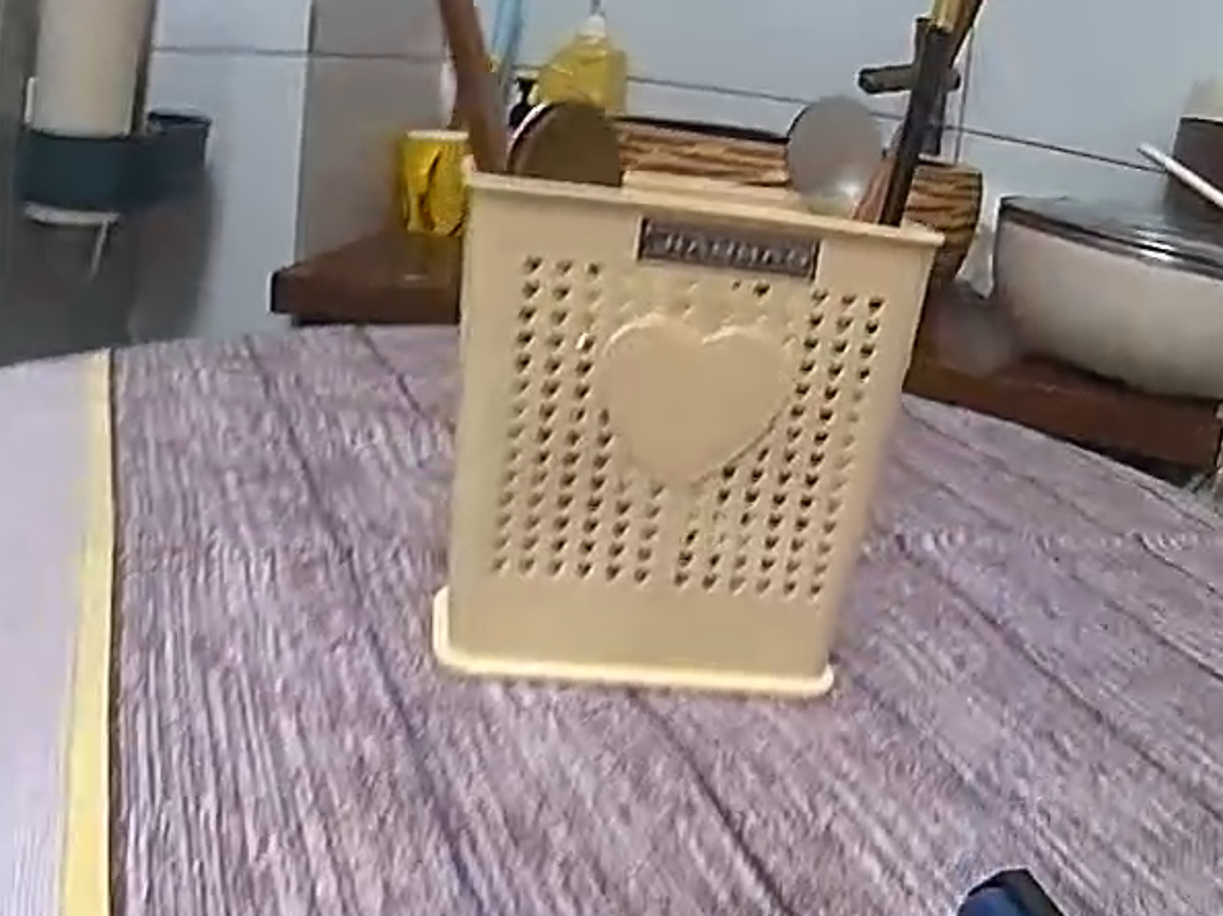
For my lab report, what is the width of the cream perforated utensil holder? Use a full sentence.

The estimated width of the cream perforated utensil holder is 13 centimetres.

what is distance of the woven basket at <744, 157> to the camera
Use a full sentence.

The woven basket at <744, 157> appears at a camera distance of 92 centimetres.

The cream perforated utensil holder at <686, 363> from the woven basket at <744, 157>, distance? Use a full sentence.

From the cream perforated utensil holder at <686, 363> to the woven basket at <744, 157> it is 64 centimetres.

